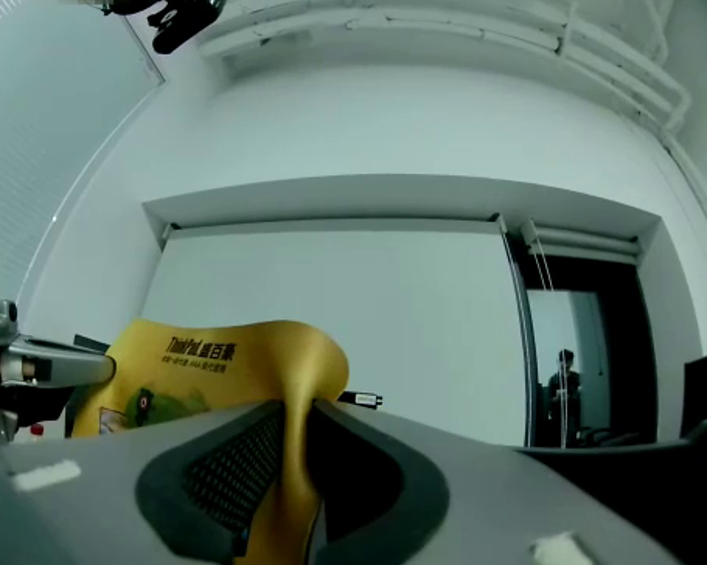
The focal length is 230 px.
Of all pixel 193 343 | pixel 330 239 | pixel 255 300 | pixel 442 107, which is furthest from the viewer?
pixel 442 107

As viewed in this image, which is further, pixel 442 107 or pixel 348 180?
pixel 442 107

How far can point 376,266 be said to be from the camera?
27.12 inches

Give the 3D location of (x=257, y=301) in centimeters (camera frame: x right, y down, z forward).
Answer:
(-28.1, 5.7, 64.6)

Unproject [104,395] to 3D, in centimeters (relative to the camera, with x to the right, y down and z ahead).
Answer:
(-21.3, 10.1, 12.1)

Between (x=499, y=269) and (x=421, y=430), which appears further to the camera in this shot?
(x=499, y=269)

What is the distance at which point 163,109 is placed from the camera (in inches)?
27.37

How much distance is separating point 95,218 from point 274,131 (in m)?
0.720

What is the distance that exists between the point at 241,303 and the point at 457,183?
728mm

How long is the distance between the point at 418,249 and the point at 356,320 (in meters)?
0.287

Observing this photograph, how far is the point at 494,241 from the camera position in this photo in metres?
0.722

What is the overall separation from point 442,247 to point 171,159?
114.1 cm

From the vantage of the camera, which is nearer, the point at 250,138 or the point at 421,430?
the point at 421,430

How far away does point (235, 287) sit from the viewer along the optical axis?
2.184 feet

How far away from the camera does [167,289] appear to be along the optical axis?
0.666m

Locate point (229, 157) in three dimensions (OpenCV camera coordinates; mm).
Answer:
(-434, -469, 722)

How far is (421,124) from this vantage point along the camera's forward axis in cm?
75.1

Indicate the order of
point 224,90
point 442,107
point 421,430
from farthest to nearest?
point 224,90 > point 442,107 > point 421,430

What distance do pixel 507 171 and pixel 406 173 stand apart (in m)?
0.323

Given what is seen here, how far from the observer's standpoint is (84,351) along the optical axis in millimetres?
116

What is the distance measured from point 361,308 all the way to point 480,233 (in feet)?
1.507

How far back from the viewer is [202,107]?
0.962 m

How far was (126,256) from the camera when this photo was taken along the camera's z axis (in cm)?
61.0
